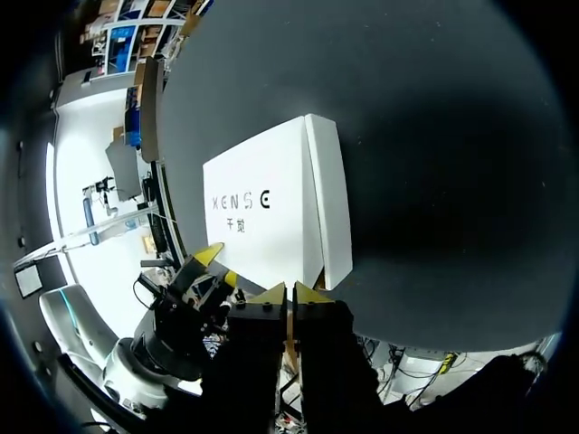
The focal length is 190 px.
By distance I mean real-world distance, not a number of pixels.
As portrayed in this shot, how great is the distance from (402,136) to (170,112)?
0.654 meters

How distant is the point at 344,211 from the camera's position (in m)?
0.152

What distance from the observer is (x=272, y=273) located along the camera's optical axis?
16.3 cm

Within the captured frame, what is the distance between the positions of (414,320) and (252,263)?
0.172 m

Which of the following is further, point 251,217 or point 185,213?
point 185,213

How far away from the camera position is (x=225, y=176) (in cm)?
19.9

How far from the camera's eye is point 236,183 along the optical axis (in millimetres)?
184

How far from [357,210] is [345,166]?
1.49 inches

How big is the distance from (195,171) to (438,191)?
418 millimetres

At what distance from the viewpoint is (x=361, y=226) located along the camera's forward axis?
0.510 ft

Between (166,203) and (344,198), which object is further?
(166,203)

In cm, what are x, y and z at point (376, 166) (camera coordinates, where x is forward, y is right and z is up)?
(13.3, 6.5, 3.9)

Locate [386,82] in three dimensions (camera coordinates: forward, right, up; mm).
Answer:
(104, 72, 102)

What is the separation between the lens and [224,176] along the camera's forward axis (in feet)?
0.658

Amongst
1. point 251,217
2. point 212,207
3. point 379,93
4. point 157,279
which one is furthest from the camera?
point 157,279

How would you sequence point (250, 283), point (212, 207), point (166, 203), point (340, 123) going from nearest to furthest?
point (340, 123) → point (212, 207) → point (250, 283) → point (166, 203)

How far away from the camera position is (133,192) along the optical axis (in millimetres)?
2111

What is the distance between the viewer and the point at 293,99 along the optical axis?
164mm

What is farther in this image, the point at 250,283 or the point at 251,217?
the point at 250,283

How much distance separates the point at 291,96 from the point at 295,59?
45 mm

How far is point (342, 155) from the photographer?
15.0cm

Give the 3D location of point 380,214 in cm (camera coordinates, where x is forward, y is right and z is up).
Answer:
(14.1, 7.1, 0.2)

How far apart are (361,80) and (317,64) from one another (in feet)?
0.160
